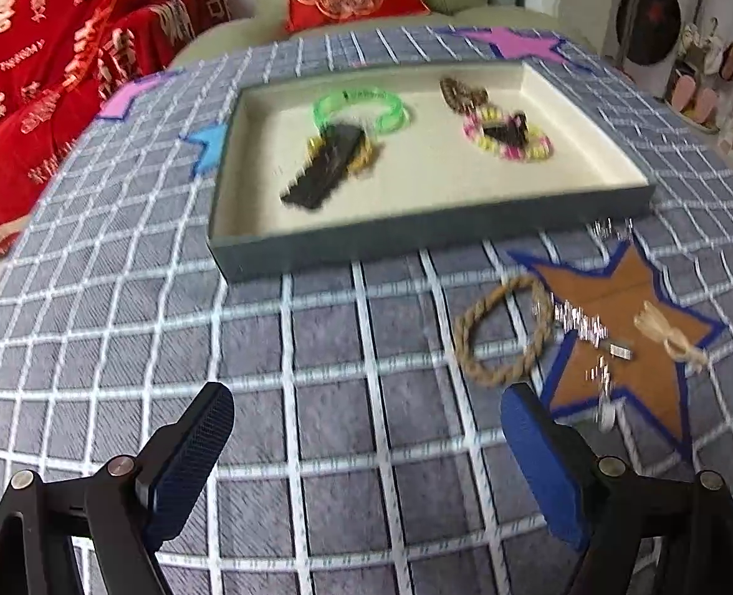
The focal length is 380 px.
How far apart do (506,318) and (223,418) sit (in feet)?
0.478

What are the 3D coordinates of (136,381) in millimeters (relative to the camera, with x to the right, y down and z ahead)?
(-125, 47, 180)

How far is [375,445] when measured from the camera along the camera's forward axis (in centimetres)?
15.9

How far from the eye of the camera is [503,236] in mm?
217

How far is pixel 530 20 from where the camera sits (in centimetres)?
71.2

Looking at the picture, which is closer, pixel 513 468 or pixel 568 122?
pixel 513 468

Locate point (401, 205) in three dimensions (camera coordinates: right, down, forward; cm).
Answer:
(2.2, -5.8, 23.8)

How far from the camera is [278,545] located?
134mm

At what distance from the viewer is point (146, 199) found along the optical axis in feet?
0.889

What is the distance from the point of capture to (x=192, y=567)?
0.412ft

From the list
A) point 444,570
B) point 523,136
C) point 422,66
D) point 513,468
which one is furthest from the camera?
point 422,66

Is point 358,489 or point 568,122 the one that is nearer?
point 358,489

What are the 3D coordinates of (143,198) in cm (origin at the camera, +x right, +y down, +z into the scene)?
(-18.5, -8.1, 27.3)

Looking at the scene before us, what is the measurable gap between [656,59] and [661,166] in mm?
1899

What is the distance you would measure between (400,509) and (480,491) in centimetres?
3.4

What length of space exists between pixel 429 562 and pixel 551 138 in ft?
1.049

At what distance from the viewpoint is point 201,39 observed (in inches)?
27.72

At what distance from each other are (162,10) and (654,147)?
3.782ft

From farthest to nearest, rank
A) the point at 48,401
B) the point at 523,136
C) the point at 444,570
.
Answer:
the point at 523,136 > the point at 48,401 > the point at 444,570

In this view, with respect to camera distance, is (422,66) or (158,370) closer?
(158,370)

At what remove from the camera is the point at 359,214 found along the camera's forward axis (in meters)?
0.236

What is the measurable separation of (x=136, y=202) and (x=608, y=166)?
0.385m

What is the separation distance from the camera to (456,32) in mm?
470
